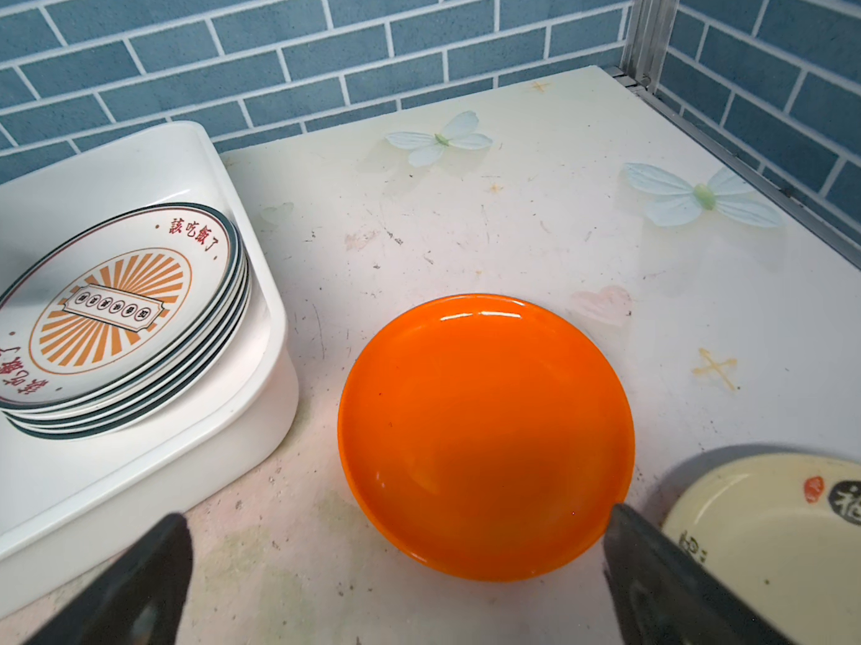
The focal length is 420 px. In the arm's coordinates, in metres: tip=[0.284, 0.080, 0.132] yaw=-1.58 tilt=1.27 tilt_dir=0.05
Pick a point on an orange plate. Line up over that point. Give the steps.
Orange plate: at (486, 421)
Going straight down, the gripper lands at: (442, 633)
Offset right in the picture ~ 0.034 m
Offset up in the picture ~ 0.086 m
Picture right, in the arm's axes = (cos(yaw), sin(yaw)) = (cos(-1.58), sin(-1.58)) = (-0.009, -1.000)
Picture up, in the arm's axes = (-sin(yaw), cos(yaw)) = (1.000, -0.009)
Move = offset right * picture right + offset up * picture up = 0.034 * (-0.009, -1.000) + 0.086 * (1.000, -0.009) = (0.086, -0.035) m
New position = tip + move = (0.284, 0.080) + (0.086, -0.035) = (0.370, 0.045) m
Length of the move = sqrt(0.086**2 + (-0.035)**2) = 0.093 m
Lined up before the move (within 0.02 m)? 0.093 >= 0.02, so no
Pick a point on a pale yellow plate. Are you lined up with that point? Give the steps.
Pale yellow plate: at (846, 550)
Going straight down, the gripper lands at: (442, 633)
Offset right in the picture ~ 0.171 m
Offset up in the picture ~ 0.019 m
Picture right, in the arm's axes = (cos(yaw), sin(yaw)) = (cos(-1.58), sin(-1.58)) = (-0.009, -1.000)
Picture up, in the arm's axes = (-sin(yaw), cos(yaw)) = (1.000, -0.009)
Move = offset right * picture right + offset up * picture up = 0.171 * (-0.009, -1.000) + 0.019 * (1.000, -0.009) = (0.017, -0.171) m
New position = tip + move = (0.284, 0.080) + (0.017, -0.171) = (0.301, -0.091) m
Length of the move = sqrt(0.017**2 + (-0.171)**2) = 0.172 m
Lined up (within 0.02 m)? 0.172 >= 0.02, so no
